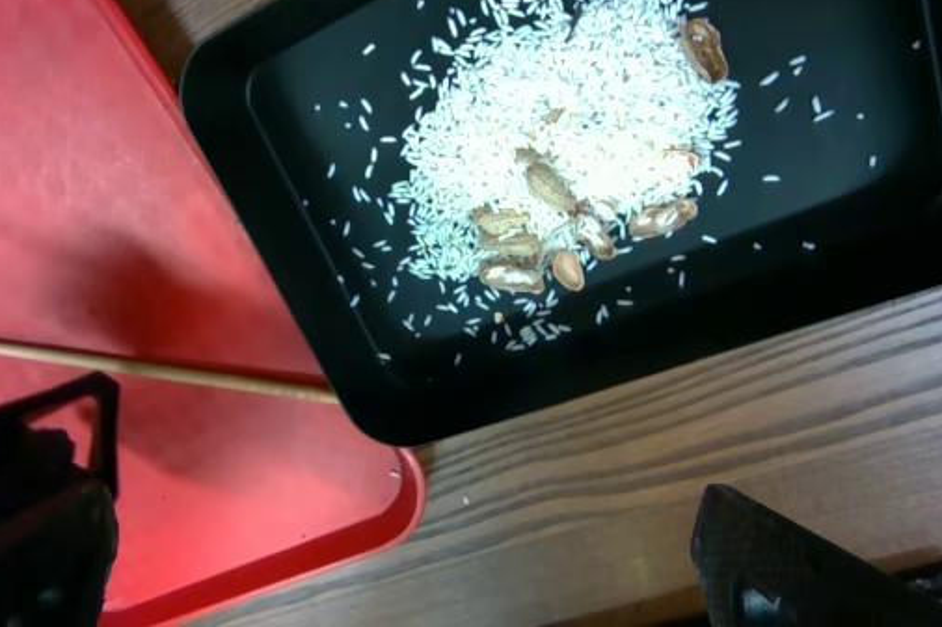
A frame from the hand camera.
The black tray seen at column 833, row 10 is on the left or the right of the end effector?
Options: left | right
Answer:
right
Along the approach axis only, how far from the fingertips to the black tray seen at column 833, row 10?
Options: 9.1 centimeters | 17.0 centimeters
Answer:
17.0 centimeters
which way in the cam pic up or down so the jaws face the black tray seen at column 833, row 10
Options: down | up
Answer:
up
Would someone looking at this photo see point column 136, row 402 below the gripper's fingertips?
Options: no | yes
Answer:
no
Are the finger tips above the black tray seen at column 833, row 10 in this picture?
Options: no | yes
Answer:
no
